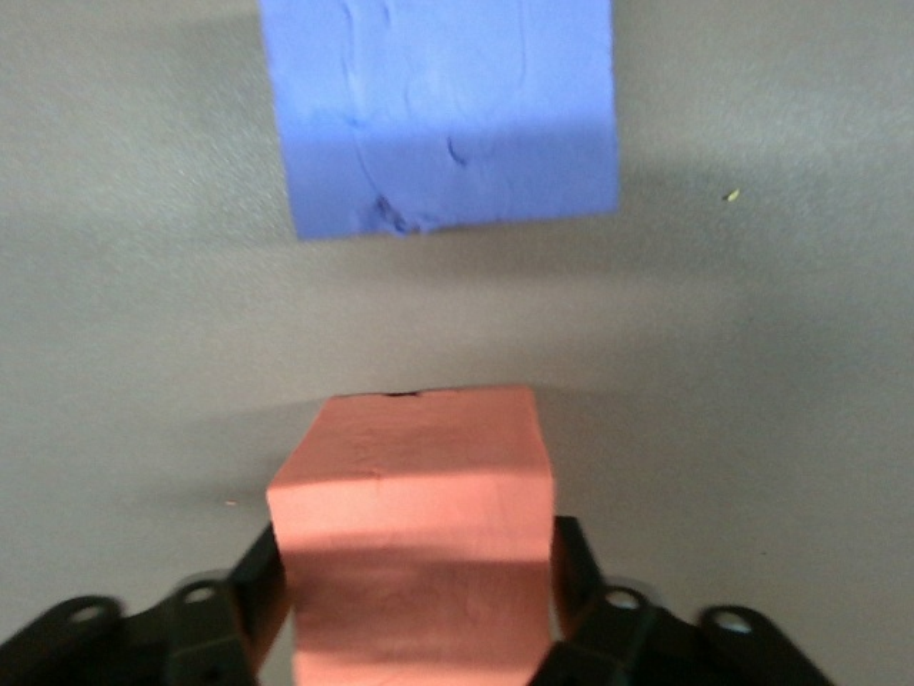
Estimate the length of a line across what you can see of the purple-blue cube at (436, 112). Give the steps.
Actual size ≈ 6.1 cm
Edge pixels: (275, 120), (615, 105)
Apparent size = √((615 − 275)² + (120 − 105)²) = 340 px
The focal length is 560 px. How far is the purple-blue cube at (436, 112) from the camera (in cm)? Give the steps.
Distance from the camera = focal length × actual size ÷ apparent size = 560 × 6.1 ÷ 340 = 10.0 cm
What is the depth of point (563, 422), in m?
0.178
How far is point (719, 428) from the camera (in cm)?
18.0
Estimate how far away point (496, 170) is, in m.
0.102
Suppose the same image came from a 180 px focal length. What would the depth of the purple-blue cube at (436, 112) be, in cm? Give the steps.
Distance from the camera = focal length × actual size ÷ apparent size = 180 × 6.1 ÷ 340 = 3.2 cm
